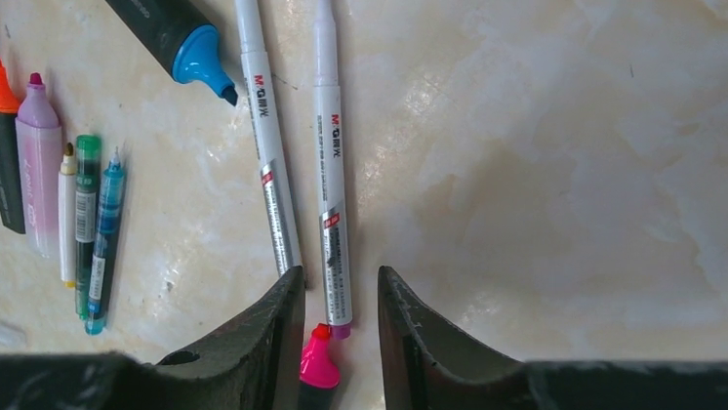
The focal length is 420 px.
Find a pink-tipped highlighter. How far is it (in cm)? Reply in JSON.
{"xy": [38, 122], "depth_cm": 21.1}
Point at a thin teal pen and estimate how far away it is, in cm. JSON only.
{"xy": [113, 181], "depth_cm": 20.8}
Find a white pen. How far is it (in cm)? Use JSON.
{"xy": [254, 54], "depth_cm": 15.4}
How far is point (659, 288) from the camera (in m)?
0.129
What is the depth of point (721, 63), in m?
0.109
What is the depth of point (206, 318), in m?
0.218
